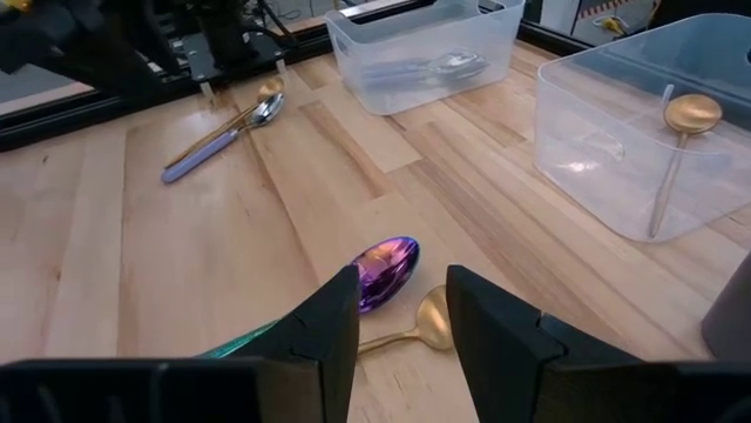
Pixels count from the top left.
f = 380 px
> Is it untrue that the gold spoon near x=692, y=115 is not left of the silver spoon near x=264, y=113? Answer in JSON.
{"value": "no"}
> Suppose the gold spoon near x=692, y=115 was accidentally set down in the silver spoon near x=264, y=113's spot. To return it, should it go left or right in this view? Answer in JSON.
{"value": "right"}
